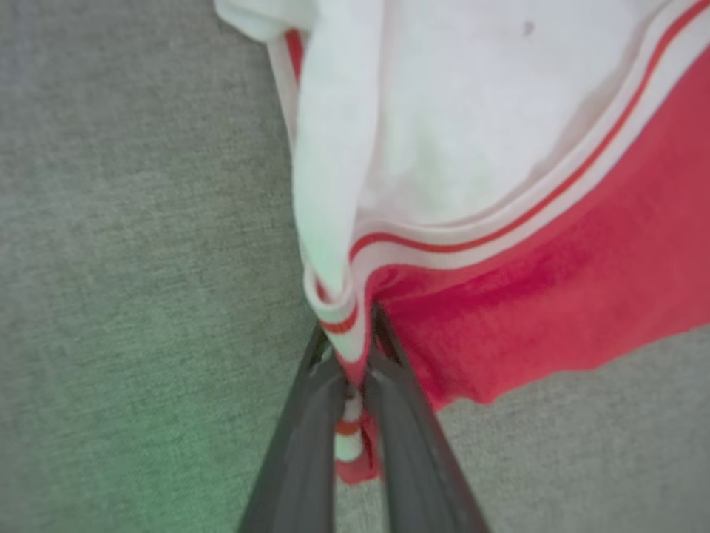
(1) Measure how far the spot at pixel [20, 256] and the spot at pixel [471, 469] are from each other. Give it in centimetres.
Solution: Approximately 13.3 centimetres.
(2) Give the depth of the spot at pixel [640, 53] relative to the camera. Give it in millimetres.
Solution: It's about 92 millimetres away.
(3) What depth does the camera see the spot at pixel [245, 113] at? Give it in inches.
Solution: I'd say 3.5 inches.
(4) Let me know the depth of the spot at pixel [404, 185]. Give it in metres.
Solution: About 0.086 metres.
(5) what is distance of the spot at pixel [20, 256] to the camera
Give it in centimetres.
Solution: It's about 8.3 centimetres away.
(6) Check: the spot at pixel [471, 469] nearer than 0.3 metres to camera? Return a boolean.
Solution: true
